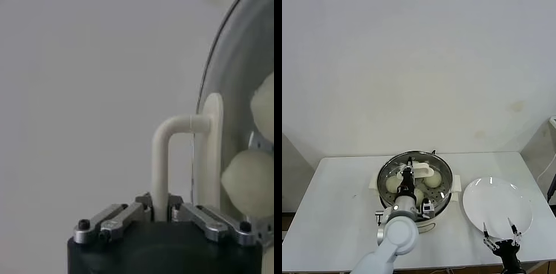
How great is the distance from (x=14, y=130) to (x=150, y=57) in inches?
12.51

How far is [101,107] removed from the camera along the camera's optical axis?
51.4 centimetres

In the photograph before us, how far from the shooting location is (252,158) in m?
0.274

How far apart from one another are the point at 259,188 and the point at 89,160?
346mm

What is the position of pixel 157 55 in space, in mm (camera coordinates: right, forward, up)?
(44, 519, 173)

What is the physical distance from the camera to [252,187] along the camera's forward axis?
257 millimetres

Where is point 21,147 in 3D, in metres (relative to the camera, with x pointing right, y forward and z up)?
(-0.233, 0.507, -0.020)

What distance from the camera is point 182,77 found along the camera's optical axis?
1.709 ft

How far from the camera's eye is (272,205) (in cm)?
25.0

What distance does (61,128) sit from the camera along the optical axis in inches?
20.10

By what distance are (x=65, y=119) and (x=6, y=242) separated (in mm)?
278

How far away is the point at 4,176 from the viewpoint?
0.506 m

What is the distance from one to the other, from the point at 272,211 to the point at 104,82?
0.387 m

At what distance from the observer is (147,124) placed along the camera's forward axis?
0.519 m

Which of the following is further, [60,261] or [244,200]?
[60,261]

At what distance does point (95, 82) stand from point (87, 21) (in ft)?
0.414

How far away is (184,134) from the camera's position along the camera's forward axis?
0.525m

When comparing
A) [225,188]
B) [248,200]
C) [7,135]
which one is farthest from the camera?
[7,135]

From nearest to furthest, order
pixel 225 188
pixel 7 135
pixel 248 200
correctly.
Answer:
pixel 248 200 < pixel 225 188 < pixel 7 135

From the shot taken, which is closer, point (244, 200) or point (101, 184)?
point (244, 200)

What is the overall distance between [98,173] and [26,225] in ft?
0.585

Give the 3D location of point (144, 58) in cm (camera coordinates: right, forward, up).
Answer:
(1.7, 51.7, 16.6)
